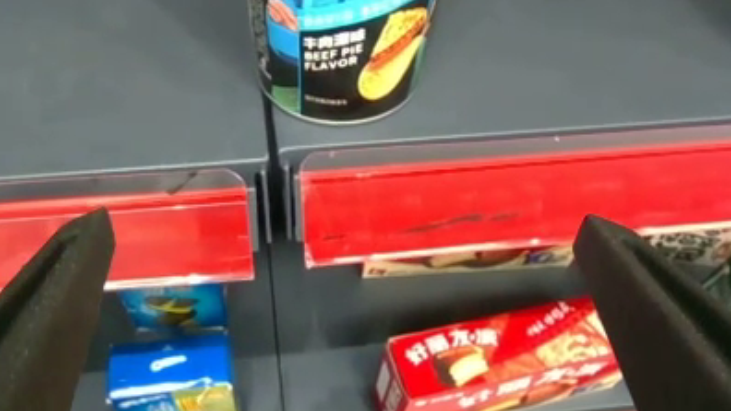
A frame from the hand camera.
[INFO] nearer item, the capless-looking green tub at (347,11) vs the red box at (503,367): capless-looking green tub
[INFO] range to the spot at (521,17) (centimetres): 28.8
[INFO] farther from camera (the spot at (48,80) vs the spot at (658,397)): spot at (48,80)
